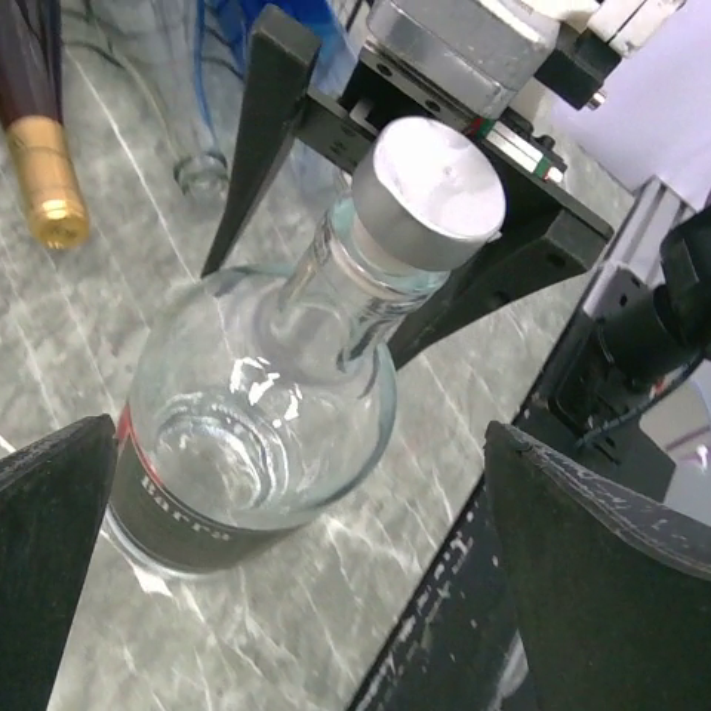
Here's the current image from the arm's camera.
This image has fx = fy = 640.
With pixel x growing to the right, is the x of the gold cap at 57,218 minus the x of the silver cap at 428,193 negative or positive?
negative
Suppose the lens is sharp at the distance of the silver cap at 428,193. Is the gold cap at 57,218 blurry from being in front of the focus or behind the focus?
behind the focus
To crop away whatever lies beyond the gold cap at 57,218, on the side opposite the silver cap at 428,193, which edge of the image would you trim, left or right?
left
